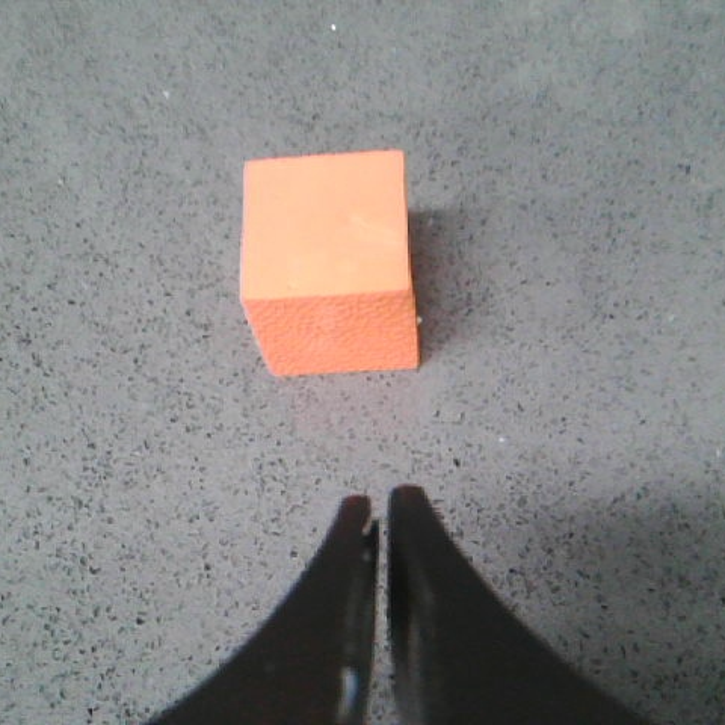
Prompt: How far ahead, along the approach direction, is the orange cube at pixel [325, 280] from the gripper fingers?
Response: About 142 millimeters along the axis.

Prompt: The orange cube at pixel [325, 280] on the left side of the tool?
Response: yes

